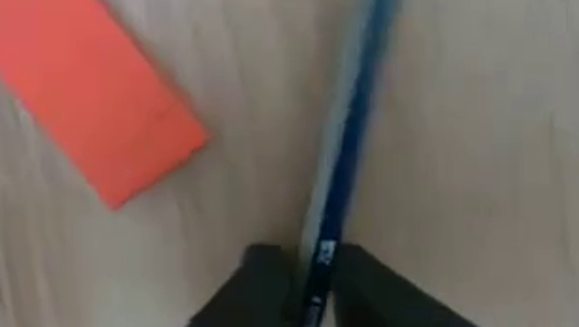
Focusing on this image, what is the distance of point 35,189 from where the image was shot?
9.5 centimetres

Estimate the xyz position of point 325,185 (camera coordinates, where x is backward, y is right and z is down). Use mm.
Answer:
(-96, 5, 3)

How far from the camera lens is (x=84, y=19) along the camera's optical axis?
8.6 cm

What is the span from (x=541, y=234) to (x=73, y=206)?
0.074m

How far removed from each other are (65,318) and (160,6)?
0.173 feet

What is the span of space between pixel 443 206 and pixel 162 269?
4.6 cm

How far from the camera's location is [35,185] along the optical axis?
0.095 m

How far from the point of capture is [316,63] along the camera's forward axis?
0.303 ft

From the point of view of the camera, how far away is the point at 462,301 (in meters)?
0.101

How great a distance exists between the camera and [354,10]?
3.58 inches

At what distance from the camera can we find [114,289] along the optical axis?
0.324 ft

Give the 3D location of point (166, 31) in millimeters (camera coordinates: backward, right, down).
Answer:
(-91, -19, -20)

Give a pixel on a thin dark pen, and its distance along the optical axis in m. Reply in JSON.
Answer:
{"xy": [359, 86], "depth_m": 0.093}

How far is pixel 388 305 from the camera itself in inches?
3.20

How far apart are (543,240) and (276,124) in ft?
0.151
